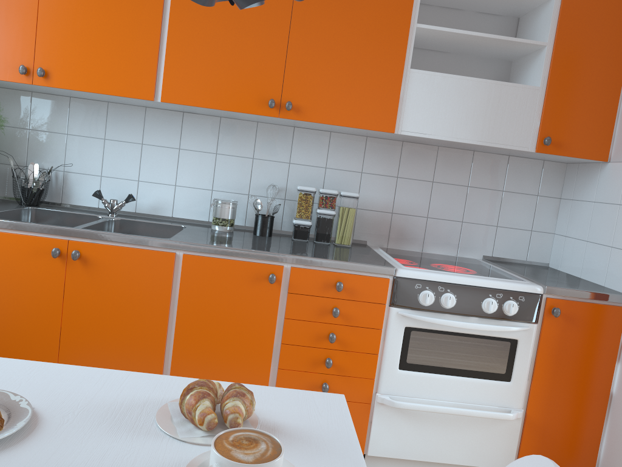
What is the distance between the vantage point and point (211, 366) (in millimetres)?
2155

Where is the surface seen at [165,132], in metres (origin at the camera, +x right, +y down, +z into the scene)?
(-0.65, -0.47, 2.70)

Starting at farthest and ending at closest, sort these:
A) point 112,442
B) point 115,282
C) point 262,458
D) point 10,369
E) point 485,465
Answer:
point 485,465 > point 115,282 > point 10,369 > point 112,442 > point 262,458

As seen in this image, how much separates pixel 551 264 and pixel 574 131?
2.45 ft

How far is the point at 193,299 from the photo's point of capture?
212cm

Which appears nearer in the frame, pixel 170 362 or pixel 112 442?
pixel 112 442

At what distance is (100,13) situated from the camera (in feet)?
7.51

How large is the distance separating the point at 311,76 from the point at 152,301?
45.8 inches

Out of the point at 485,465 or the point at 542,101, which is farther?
the point at 542,101

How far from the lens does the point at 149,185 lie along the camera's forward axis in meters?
2.73

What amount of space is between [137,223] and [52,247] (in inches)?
21.3

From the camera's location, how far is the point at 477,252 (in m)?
2.83

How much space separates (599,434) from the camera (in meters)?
2.25

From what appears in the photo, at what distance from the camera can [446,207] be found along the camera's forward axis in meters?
2.80

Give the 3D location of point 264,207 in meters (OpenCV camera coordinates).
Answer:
(-0.16, -0.10, 2.76)

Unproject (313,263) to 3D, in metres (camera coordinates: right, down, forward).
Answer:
(0.07, 0.14, 2.13)

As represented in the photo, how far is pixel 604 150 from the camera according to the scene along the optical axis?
2435 millimetres

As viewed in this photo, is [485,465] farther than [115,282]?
Yes

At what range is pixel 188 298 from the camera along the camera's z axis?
2.12 m

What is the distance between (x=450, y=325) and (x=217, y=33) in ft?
5.10

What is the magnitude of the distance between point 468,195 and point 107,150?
1858 mm

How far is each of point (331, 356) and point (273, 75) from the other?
1218 mm

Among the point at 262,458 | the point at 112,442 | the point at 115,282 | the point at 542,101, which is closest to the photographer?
the point at 262,458
